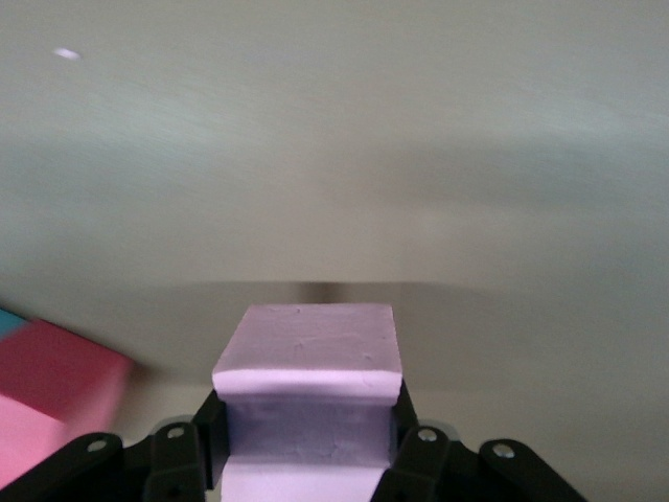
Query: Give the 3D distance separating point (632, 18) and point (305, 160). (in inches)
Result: 6.7 inches
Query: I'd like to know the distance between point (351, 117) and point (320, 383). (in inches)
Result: 5.4 inches
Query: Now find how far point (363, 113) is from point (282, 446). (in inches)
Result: 6.2 inches
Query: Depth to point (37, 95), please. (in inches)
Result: 8.3 inches
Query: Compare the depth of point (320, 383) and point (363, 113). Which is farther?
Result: point (363, 113)
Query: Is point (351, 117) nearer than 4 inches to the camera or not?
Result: no
